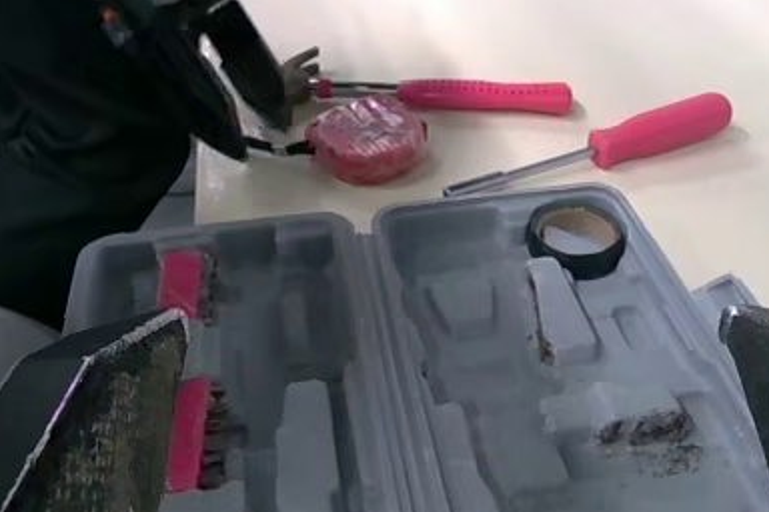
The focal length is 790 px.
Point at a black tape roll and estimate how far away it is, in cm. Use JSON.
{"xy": [591, 227], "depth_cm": 36.1}
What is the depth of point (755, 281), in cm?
35.6
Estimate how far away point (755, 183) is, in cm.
41.5
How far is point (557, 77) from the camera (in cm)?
49.8
